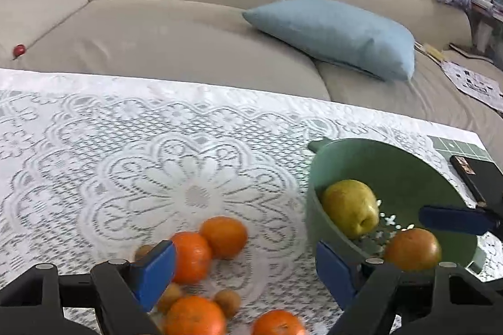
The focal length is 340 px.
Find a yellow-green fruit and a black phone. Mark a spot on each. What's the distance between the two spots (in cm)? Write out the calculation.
Yellow-green fruit: pixel (349, 206), depth ≈ 32.4 cm
Black phone: pixel (473, 177), depth ≈ 50.5 cm
Difference in the image plane ≈ 30.8 cm
Depth difference = 50.5 − 32.4 = 18.1 cm
Distance = √(difference in the image plane² + depth difference²) = √(30.8² + 18.1²) = 35.7 cm
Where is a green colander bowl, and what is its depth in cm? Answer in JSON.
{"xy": [401, 159], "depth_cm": 37.8}
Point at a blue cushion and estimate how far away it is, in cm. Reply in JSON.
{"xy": [334, 33], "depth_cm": 74.8}
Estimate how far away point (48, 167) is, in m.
0.36
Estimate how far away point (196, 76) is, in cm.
61.5
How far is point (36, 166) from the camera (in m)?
0.35
